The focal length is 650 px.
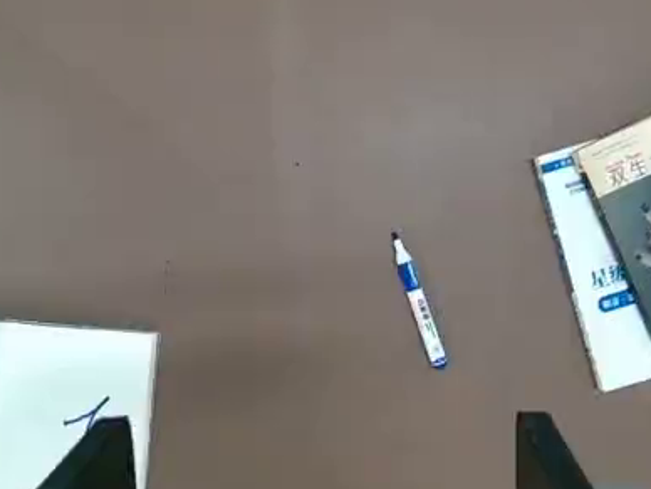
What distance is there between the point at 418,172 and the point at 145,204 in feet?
0.87

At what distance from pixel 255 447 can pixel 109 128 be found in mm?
338

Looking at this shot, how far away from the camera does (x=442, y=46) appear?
0.62 m

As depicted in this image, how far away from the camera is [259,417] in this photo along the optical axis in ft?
2.12

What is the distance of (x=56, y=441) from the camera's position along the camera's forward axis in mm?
640

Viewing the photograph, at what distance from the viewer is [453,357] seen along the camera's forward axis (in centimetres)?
64.0

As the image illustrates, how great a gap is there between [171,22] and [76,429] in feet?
1.30

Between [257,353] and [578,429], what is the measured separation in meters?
0.32

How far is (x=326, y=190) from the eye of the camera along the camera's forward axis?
0.63 metres

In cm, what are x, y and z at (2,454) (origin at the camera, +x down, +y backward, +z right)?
(19.4, -64.1, -30.0)

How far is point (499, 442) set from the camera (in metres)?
0.65

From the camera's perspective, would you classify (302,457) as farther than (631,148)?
Yes

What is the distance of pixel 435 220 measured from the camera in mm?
631

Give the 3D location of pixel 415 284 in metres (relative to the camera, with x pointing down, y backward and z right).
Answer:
(0.038, -0.625, 0.087)

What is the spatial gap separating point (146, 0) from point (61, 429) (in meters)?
0.41

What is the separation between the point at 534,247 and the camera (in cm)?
63.1

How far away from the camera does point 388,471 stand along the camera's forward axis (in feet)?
2.13

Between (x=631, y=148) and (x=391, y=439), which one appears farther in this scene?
(x=391, y=439)

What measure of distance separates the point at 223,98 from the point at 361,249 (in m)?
0.20

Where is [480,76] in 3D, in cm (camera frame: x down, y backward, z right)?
(-16.6, -62.1, 15.3)
